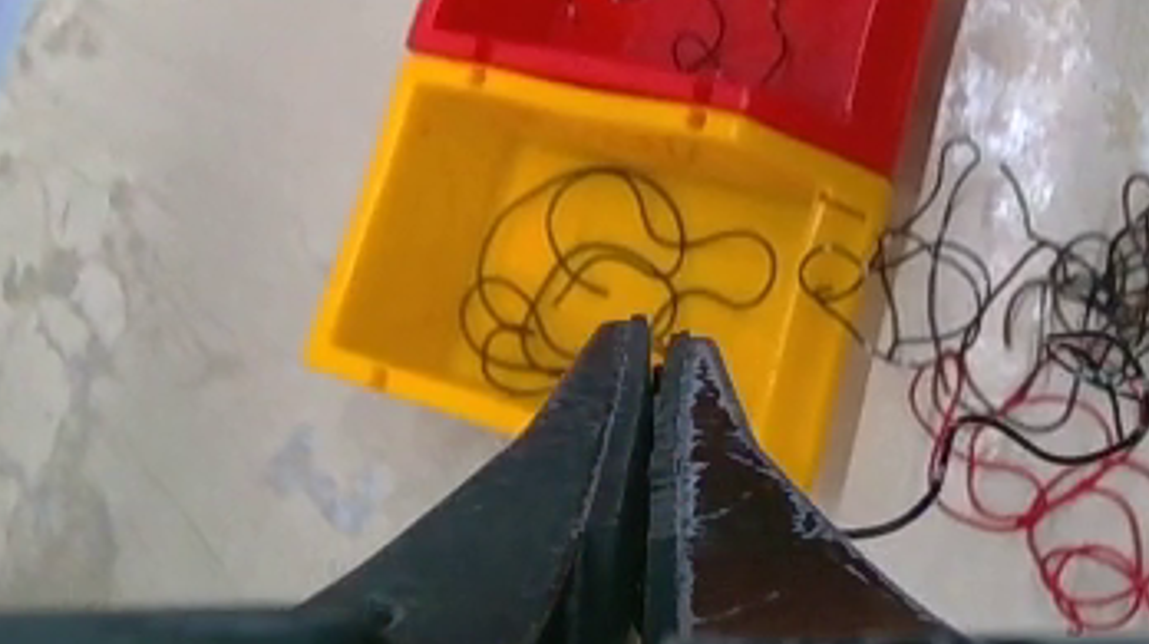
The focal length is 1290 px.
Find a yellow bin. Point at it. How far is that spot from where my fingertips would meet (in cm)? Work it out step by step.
Where the fingertips would meet: at (656, 359), depth ≈ 14.8 cm
Yellow bin: at (533, 209), depth ≈ 52.3 cm
Forward = object depth − fingertip depth = 52.3 − 14.8 = 37.5 cm
Right of the fingertips ≈ -7.1 cm
Down from the fingertips ≈ 0.1 cm
Total distance = √(forward² + right² + down²) = √(37.5² + (-7.1)² + 0.1²) = 38.2 cm
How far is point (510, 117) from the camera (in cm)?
48.6
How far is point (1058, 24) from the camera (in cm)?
47.9
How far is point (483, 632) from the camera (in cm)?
6.9
